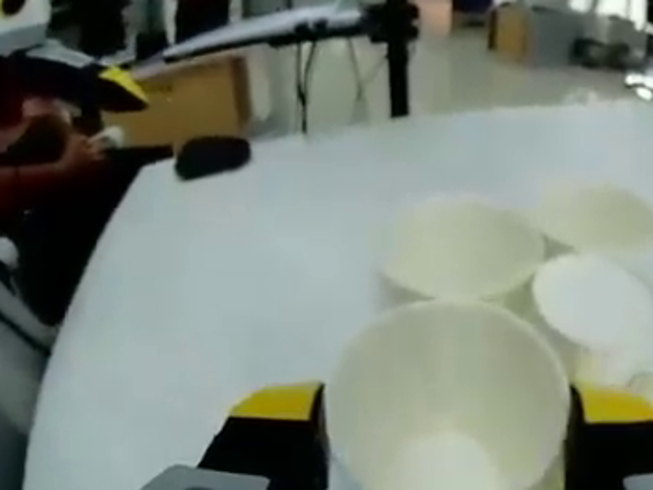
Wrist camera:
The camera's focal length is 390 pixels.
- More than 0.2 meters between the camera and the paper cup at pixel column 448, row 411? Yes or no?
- no
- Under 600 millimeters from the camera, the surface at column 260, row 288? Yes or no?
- yes
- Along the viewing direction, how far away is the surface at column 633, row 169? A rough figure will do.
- 34 centimeters
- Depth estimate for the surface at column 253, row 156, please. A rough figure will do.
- 48 centimeters
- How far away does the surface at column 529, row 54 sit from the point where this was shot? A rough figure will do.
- 394 centimeters
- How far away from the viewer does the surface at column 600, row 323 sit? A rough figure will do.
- 11 centimeters
